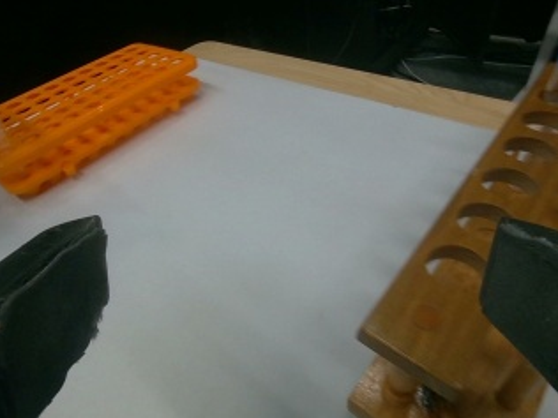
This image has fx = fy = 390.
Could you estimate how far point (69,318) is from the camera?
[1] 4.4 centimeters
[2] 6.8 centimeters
2
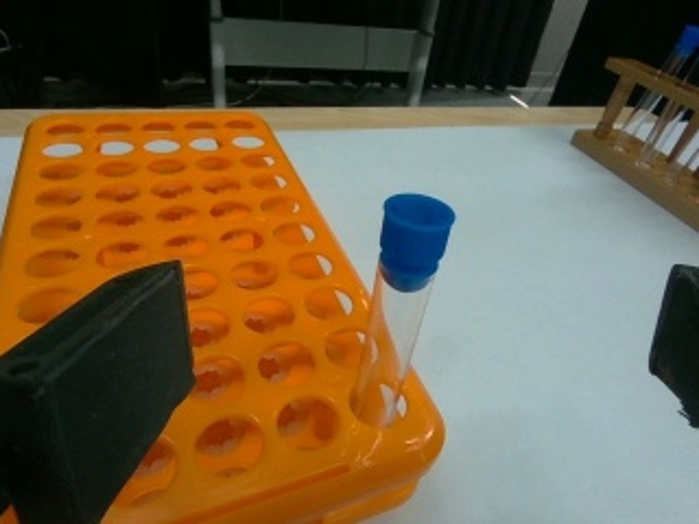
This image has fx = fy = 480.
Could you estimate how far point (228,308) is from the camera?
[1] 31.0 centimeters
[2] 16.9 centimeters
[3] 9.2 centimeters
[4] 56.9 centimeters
2
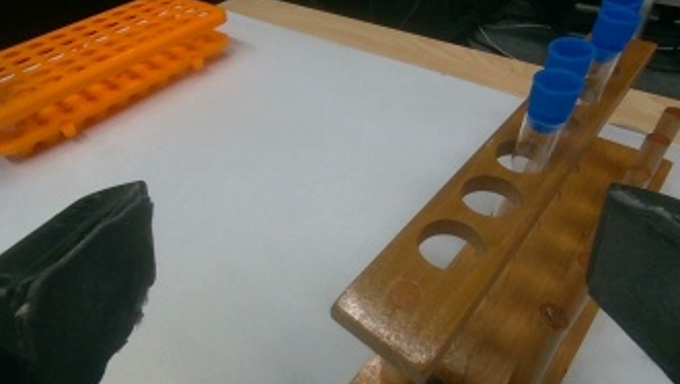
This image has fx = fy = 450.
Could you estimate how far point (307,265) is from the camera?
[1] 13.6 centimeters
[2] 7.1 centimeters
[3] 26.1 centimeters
3
